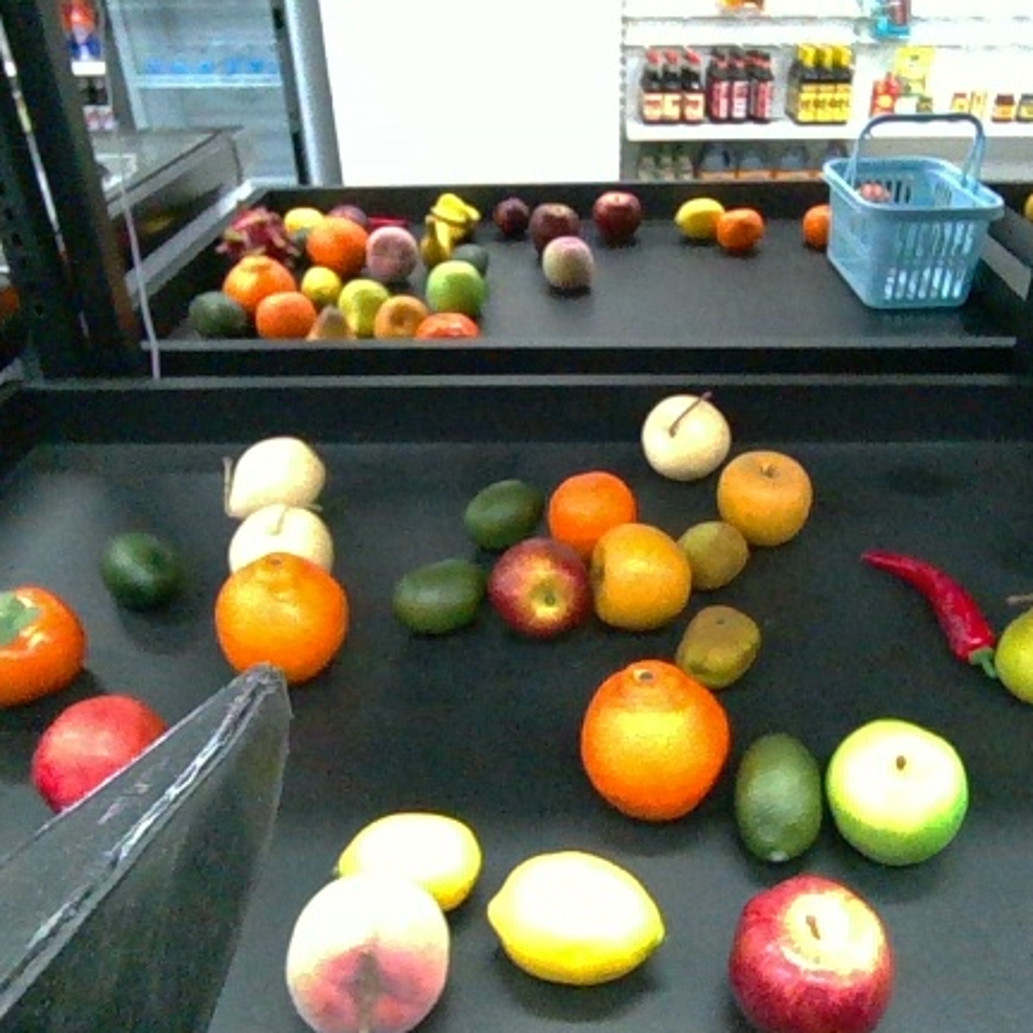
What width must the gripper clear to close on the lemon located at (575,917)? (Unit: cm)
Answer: approx. 8.1 centimeters
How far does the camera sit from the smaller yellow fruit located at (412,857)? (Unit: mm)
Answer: approx. 545 millimeters
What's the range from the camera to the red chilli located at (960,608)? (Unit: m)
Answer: approx. 0.767 meters
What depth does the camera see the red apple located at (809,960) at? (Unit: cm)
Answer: approx. 46.9 centimeters
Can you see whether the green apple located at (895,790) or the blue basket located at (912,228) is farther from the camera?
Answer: the blue basket
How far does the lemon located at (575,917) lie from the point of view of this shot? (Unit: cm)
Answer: approx. 50.5 centimeters
